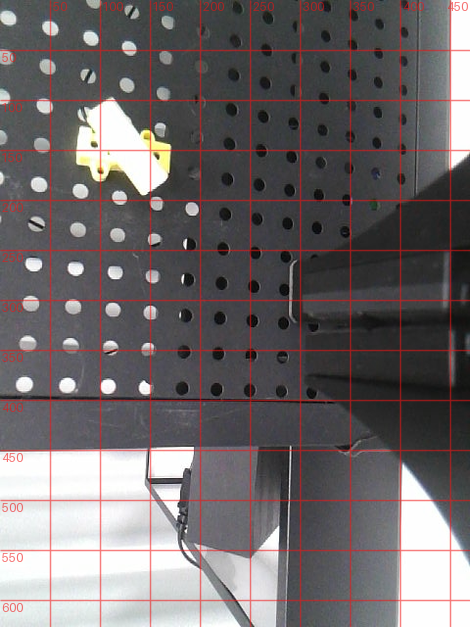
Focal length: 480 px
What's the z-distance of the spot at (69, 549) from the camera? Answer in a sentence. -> Relative to the camera, the spot at (69, 549) sits at a depth of 86.2 cm.
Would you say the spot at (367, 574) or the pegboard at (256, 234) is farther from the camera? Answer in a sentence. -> From the camera's viewpoint, the farther of the spot at (367, 574) and the pegboard at (256, 234) is the spot at (367, 574).
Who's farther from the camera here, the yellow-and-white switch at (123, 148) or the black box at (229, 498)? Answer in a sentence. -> Looking at the yellow-and-white switch at (123, 148) and the black box at (229, 498), the one further back is the black box.
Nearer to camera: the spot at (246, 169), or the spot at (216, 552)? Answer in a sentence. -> Comparing the spot at (246, 169) and the spot at (216, 552), the smaller distance from the camera belongs to the spot at (246, 169).
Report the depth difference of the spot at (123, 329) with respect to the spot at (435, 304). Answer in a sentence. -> The spot at (123, 329) sits deeper in the scene than the spot at (435, 304), by 13.3 cm.
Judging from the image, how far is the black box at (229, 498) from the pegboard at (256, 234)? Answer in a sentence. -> The black box at (229, 498) and the pegboard at (256, 234) sit about 14.6 cm from each other.
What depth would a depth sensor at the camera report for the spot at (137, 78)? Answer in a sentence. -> In this image, the depth of the spot at (137, 78) is roughly 20.8 cm.
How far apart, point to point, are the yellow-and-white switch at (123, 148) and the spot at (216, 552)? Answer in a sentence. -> The vector from the yellow-and-white switch at (123, 148) to the spot at (216, 552) has a length of 32.7 cm.
